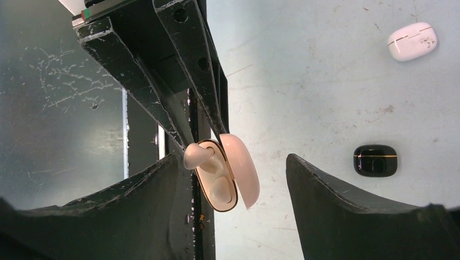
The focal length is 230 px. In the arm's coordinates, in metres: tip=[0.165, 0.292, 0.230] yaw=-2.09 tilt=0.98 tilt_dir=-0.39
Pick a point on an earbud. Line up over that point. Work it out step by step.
Earbud: pixel (198, 155)
Spot straight below the gripper: (230, 158)
Offset right in the picture ≈ -0.020 m
Offset up in the picture ≈ 0.002 m
Picture right, in the arm's axes = (cos(yaw), sin(yaw)) = (cos(-2.09), sin(-2.09)) = (-0.496, -0.868)
Picture up, in the arm's axes = (-sin(yaw), cos(yaw)) = (0.868, -0.496)
Move = offset right × picture right + offset up × picture up = -0.020 × (-0.496, -0.868) + 0.002 × (0.868, -0.496) = (0.012, 0.016) m
Target = tip + move = (0.165, 0.292) + (0.012, 0.016) = (0.177, 0.308) m
Distance to move = √(0.012² + 0.016²) = 0.02000 m
Lined up to begin with (within 0.02 m)? 0.02000 ≥ 0.02, so no
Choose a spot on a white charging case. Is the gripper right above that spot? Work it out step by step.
White charging case: pixel (413, 41)
Spot straight below the gripper: (230, 158)
Offset right in the picture ≈ 0.207 m
Offset up in the picture ≈ 0.145 m
Picture right, in the arm's axes = (cos(yaw), sin(yaw)) = (cos(-2.09), sin(-2.09)) = (-0.496, -0.868)
Picture up, in the arm's axes = (-sin(yaw), cos(yaw)) = (0.868, -0.496)
Move = offset right × picture right + offset up × picture up = 0.207 × (-0.496, -0.868) + 0.145 × (0.868, -0.496) = (0.023, -0.252) m
Target = tip + move = (0.165, 0.292) + (0.023, -0.252) = (0.188, 0.040) m
Distance to move = √(0.023² + (-0.252)²) = 0.253 m
Lined up (within 0.02 m)? 0.253 ≥ 0.02, so no
